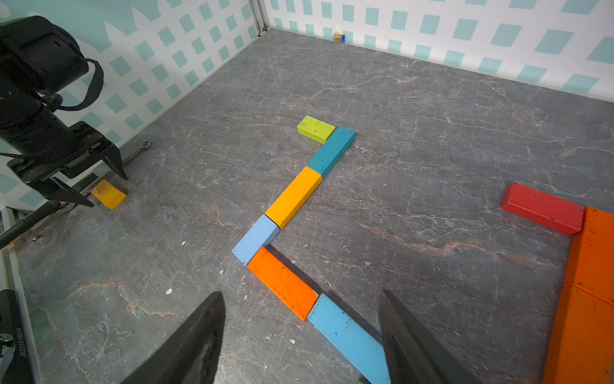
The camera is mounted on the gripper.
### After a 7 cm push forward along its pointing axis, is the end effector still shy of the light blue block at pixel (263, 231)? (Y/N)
Y

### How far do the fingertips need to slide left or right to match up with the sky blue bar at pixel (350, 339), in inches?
1.8 in to the right

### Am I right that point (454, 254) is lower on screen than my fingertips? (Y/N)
N

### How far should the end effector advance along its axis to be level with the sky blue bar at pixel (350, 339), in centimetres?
6.2 cm

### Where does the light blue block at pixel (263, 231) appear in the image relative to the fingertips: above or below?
above

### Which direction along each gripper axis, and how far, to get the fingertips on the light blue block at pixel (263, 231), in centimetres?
5.2 cm to the left, 8.6 cm down, 16.4 cm forward

